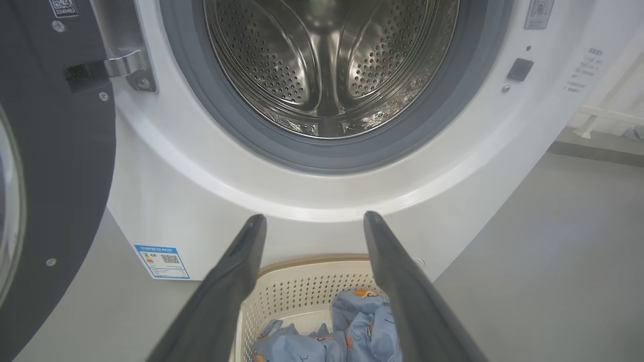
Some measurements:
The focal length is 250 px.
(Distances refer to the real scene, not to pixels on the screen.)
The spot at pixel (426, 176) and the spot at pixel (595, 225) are 88.0 cm apart.
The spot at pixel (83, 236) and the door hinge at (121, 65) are 14.7 cm apart.
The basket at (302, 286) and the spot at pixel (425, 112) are 33.9 cm apart.
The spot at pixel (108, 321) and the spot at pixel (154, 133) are 36.9 cm apart.
